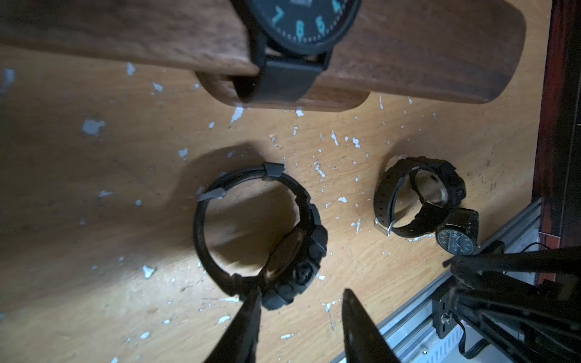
Is the slim dark-dialled watch at (457,240) left or right of the robot hand? -> Right for the slim dark-dialled watch at (457,240).
How much reach is still needed along the approach axis to get level with the chunky black watch at (260,239)? Measure in centimeters. -> It's 5.8cm.
Forward distance along the tool axis, fingertips to the slim dark-dialled watch at (457,240)? Measure in centimeters. -> Around 13.2cm forward.
How far across, left or right, is the chunky black watch at (260,239) from the jaws? Measure in centimeters. -> Something like 2.7cm left.
